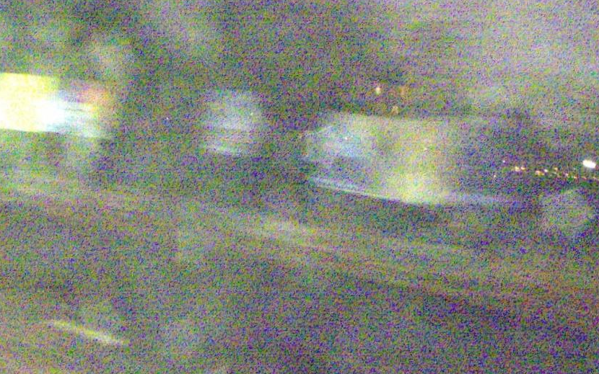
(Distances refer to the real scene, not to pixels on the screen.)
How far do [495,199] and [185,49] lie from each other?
5.33 m

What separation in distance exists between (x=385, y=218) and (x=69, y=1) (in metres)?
5.66

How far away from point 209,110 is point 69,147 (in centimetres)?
755

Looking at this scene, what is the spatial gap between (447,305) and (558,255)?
4.34 feet

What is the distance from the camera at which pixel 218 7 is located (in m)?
3.11

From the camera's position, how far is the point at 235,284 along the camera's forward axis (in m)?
6.74

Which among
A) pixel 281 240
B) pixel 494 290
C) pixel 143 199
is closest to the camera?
pixel 494 290

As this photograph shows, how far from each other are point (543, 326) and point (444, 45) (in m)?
3.33

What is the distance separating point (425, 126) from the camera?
7877mm

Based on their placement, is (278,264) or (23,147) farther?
(23,147)

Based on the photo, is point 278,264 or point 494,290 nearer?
point 494,290

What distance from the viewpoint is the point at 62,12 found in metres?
10.5

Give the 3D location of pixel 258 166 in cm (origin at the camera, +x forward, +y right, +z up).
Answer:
(943, -56, 27)

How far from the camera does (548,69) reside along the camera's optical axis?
8.84 meters

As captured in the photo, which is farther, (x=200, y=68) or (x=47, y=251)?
(x=47, y=251)

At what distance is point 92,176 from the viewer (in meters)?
9.90

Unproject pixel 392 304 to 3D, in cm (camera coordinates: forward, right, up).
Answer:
(725, 89, -111)

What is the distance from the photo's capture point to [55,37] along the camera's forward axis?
1006 centimetres

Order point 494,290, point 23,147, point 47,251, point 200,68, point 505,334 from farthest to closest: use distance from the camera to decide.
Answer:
point 23,147, point 494,290, point 47,251, point 505,334, point 200,68

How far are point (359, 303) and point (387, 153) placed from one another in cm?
159

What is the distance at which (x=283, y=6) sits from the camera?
9.30 metres

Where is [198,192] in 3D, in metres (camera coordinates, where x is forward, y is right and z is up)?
(3.17, -0.46, -0.02)

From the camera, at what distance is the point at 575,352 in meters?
7.03
